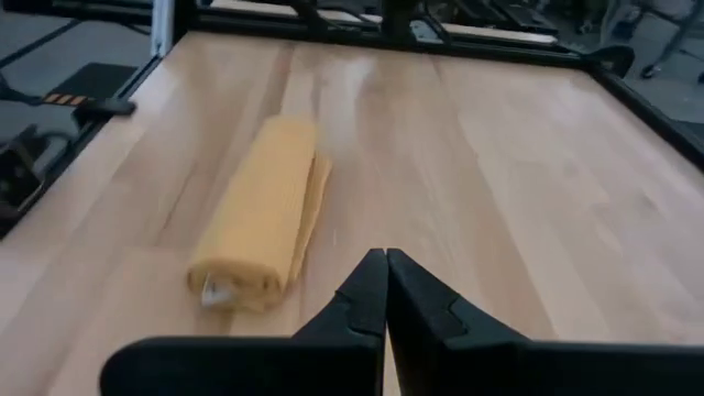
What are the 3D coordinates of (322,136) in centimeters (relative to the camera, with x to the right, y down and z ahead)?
(-3.4, -7.2, 40.5)

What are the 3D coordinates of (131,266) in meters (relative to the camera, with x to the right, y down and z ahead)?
(-0.163, 0.049, 0.261)

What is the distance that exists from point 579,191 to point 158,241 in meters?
0.41

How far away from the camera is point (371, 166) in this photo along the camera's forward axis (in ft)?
1.24

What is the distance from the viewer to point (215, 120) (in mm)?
405

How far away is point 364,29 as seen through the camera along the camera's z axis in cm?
61.7

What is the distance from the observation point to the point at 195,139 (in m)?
0.38

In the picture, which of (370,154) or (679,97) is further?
(679,97)

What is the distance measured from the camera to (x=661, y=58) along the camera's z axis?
111.14 inches

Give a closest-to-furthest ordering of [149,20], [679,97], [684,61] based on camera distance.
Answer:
[149,20], [679,97], [684,61]

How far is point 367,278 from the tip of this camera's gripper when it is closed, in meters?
0.03

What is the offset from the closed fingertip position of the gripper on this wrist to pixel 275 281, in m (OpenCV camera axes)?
(-0.061, 0.034, 0.125)

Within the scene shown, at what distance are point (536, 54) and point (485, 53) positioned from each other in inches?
3.74

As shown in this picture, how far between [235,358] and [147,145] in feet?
1.27

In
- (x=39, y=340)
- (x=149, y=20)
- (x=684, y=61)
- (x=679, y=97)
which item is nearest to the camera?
(x=39, y=340)

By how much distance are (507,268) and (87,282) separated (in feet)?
1.05

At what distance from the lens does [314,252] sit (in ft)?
0.95

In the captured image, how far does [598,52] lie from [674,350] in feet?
2.55

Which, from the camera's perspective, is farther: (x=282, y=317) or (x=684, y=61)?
(x=684, y=61)

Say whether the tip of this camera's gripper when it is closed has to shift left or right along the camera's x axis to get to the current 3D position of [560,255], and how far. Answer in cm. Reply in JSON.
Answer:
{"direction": "right", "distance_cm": 17.4}

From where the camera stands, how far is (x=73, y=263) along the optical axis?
10.16 inches

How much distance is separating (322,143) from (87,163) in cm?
22.7

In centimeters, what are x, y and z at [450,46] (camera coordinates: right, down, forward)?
(16.8, -26.5, 61.5)

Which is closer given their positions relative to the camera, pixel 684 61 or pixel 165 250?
pixel 165 250

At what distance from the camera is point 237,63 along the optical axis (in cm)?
51.2

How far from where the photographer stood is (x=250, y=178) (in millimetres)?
280

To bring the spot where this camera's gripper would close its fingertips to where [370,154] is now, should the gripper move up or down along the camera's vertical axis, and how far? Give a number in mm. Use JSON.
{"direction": "up", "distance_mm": 69}
